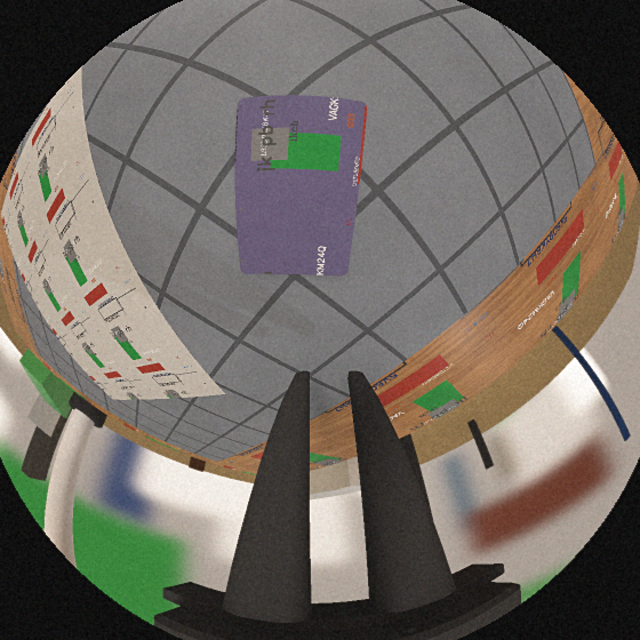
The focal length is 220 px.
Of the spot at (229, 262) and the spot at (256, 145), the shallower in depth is the spot at (256, 145).
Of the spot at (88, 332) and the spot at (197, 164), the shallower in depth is the spot at (197, 164).
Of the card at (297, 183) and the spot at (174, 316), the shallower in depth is the card at (297, 183).
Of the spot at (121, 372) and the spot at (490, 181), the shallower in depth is the spot at (490, 181).
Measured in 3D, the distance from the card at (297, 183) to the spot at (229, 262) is 5.0 cm.
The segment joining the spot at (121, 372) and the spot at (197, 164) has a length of 20.7 cm.
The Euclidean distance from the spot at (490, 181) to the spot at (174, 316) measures 20.3 cm.
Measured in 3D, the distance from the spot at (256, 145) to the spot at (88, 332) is 21.0 cm.
